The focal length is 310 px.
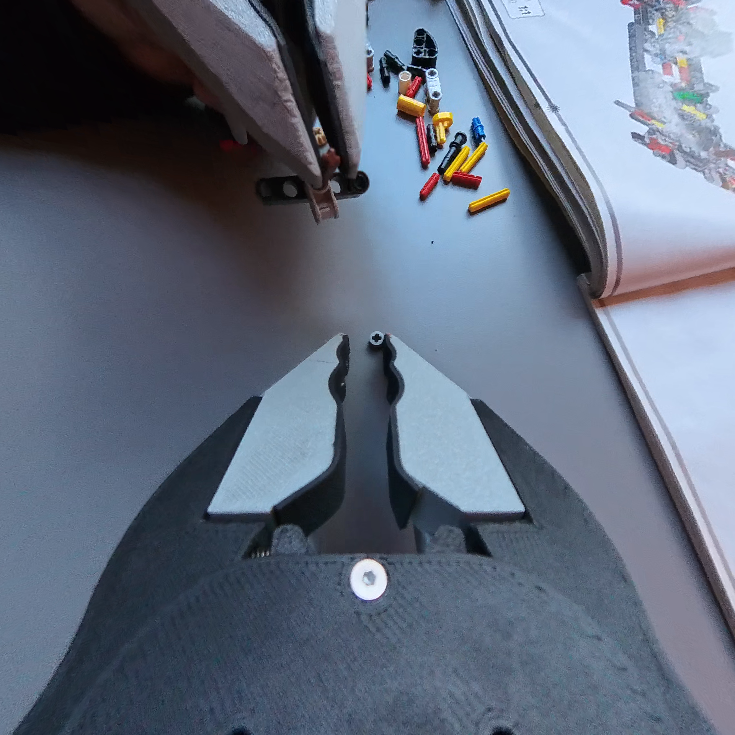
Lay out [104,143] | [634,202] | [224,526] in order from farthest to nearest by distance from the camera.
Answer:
[104,143]
[634,202]
[224,526]

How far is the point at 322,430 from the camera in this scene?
83mm

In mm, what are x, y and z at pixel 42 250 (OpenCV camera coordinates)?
(-185, -67, 175)

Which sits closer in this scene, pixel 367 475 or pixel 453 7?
pixel 367 475

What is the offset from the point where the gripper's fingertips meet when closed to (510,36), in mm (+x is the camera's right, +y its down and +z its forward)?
(81, -173, 22)

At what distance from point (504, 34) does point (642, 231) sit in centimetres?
14.2

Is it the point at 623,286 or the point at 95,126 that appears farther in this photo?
the point at 95,126

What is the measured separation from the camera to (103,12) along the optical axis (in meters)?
0.127

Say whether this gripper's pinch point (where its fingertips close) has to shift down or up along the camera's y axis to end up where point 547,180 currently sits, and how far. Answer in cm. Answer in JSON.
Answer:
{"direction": "up", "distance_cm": 8.2}

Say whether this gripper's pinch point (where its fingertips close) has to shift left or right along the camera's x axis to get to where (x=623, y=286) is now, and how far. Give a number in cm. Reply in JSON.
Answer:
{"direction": "right", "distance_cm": 11.8}

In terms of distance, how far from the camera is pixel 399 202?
0.173 meters

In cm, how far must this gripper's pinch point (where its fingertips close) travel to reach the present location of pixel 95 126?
22.3

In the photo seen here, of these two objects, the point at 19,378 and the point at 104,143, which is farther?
the point at 104,143

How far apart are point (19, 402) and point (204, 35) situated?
18.8 cm

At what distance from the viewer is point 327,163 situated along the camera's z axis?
0.079m

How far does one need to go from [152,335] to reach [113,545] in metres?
0.099

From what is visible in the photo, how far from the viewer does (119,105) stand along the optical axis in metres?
0.186

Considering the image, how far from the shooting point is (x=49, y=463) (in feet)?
0.486

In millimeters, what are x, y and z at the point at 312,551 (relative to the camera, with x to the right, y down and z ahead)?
(-22, 75, 125)

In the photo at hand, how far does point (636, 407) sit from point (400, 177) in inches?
6.60

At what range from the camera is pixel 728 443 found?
5.25 inches

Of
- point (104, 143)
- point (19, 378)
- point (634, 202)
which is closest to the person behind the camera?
point (634, 202)

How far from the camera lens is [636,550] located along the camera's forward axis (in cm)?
13.0

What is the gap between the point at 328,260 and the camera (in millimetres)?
167

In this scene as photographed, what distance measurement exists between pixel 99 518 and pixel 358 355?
14.1 cm

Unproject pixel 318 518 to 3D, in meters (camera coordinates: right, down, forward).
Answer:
(-0.011, 0.035, 0.072)

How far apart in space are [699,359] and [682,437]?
0.038 m
